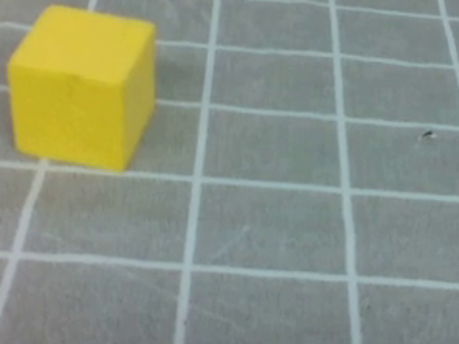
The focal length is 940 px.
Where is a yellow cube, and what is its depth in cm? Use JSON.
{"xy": [82, 87], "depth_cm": 28.1}
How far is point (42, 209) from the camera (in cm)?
28.2
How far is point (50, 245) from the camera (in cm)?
27.2
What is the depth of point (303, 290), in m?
0.271
